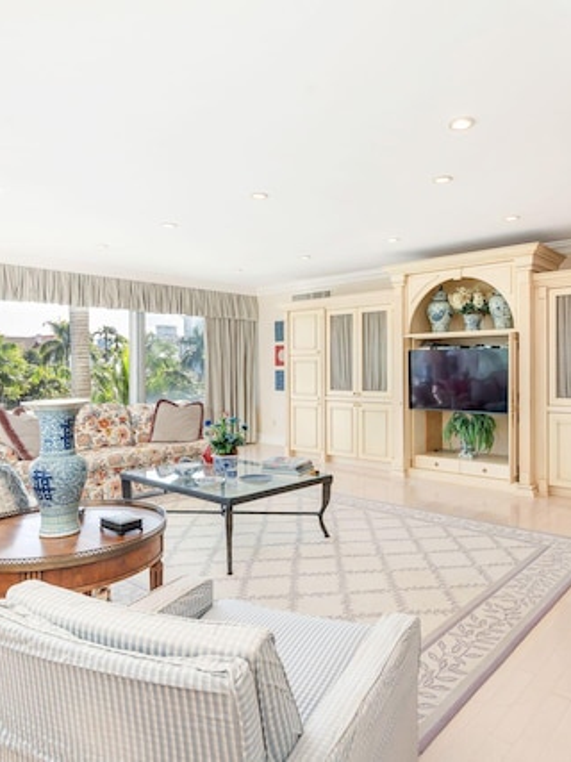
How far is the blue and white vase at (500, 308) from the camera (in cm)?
562.3
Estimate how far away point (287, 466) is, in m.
4.219
